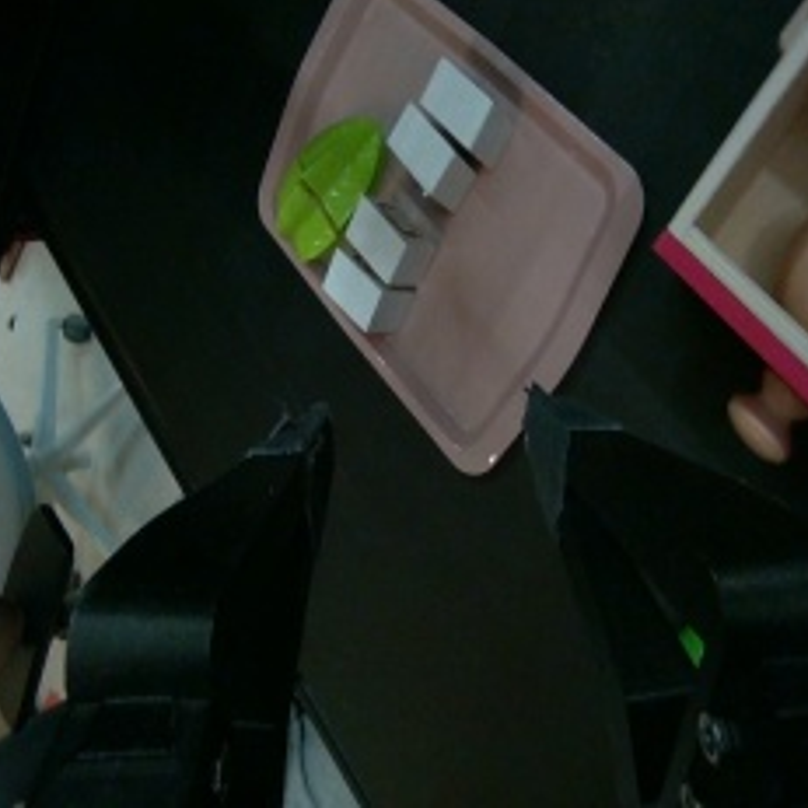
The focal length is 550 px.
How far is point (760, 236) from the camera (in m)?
0.262
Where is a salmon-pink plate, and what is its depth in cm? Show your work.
Location: (529, 281)
Edge pixels: (290, 94), (579, 347)
Size in the image = sqrt((579 - 290)^2 + (347 - 94)^2) = 384 px
Physical size ≈ 24.2 cm
Distance = focal length * physical size / size in the image = 550 * 24.2 / 384 = 34.7 cm
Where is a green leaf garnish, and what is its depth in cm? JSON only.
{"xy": [330, 176], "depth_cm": 36.1}
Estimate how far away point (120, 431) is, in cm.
154.3
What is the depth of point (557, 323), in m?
0.311
